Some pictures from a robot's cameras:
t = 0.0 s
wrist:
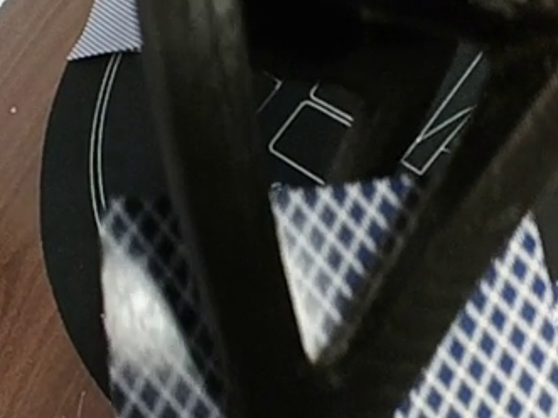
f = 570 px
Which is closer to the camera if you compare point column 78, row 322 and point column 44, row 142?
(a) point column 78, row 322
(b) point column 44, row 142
(a) point column 78, row 322
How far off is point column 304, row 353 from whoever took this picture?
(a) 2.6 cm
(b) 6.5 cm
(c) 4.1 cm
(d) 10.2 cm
(b) 6.5 cm
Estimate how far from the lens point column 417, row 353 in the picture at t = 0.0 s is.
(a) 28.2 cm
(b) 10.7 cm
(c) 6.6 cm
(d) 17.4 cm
(c) 6.6 cm
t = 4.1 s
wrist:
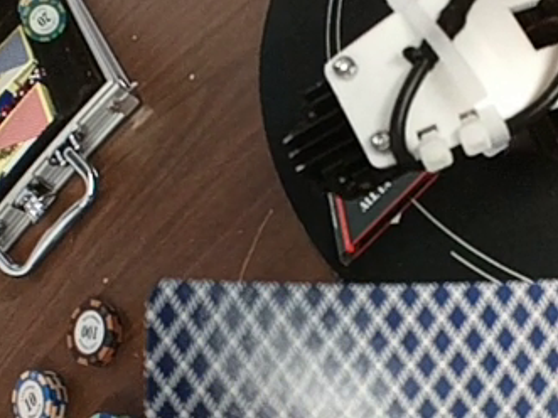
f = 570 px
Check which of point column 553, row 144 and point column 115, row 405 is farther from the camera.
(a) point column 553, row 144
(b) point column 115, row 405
(b) point column 115, row 405
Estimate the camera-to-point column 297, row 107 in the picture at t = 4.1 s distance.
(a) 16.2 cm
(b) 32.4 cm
(b) 32.4 cm
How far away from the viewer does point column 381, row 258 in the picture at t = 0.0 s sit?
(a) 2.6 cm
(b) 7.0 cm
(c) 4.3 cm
(b) 7.0 cm
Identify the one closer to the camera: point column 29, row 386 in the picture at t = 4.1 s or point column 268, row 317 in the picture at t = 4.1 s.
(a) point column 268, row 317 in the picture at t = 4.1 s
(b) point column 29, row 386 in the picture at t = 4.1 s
(a) point column 268, row 317 in the picture at t = 4.1 s
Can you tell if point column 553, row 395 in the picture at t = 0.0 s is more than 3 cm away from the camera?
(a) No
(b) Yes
(b) Yes
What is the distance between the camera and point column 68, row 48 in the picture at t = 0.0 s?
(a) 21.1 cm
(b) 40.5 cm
(b) 40.5 cm
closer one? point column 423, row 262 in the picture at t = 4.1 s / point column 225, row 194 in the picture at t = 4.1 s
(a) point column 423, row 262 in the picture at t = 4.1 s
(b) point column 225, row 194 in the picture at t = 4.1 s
(a) point column 423, row 262 in the picture at t = 4.1 s
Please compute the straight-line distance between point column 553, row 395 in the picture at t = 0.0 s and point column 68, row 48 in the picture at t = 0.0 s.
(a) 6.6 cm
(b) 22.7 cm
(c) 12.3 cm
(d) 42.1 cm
(d) 42.1 cm
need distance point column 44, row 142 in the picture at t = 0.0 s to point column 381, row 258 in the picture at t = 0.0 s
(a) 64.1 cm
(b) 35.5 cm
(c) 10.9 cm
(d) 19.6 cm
(b) 35.5 cm
